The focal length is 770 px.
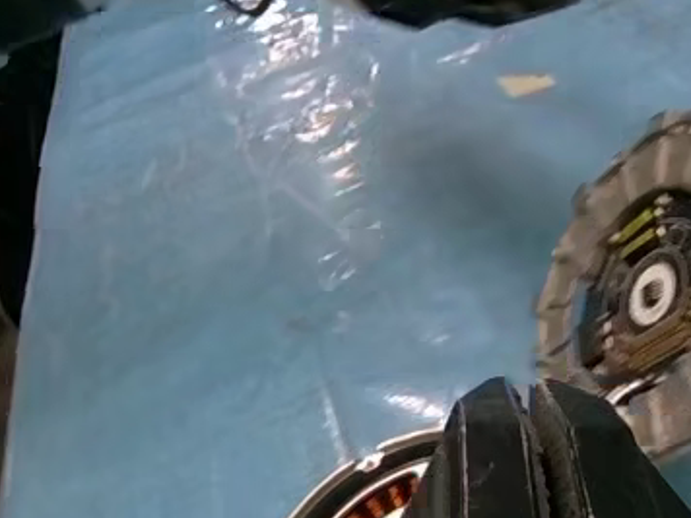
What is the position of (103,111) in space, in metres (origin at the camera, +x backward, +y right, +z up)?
(-0.541, -0.159, 0.096)

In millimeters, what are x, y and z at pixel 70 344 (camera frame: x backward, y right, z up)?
(-357, -122, -39)

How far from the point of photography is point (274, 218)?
0.371 meters

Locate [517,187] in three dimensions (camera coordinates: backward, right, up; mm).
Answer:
(-320, 72, 30)

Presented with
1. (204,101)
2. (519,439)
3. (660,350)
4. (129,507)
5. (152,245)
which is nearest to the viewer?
(519,439)

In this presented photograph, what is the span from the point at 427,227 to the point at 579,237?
0.366 ft

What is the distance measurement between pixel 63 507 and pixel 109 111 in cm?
32.1

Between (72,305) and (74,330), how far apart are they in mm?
20

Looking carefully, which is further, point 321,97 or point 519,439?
point 321,97

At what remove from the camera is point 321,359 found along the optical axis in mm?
288

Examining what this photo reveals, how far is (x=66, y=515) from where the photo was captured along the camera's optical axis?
277mm

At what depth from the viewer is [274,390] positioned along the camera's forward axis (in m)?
0.284

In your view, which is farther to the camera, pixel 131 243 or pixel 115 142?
pixel 115 142

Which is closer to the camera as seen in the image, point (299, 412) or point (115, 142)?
point (299, 412)

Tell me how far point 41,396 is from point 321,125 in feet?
0.632

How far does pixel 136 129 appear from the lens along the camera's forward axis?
1.645ft

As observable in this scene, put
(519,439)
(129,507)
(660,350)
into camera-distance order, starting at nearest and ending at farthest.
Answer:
1. (519,439)
2. (660,350)
3. (129,507)

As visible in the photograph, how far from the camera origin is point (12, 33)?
0.316 meters

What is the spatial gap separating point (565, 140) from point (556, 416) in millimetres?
270

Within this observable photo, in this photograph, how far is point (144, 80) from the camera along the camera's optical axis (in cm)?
55.7

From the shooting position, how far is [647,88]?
1.110ft

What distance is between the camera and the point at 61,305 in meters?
0.386

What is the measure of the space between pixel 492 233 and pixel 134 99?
31.8 cm
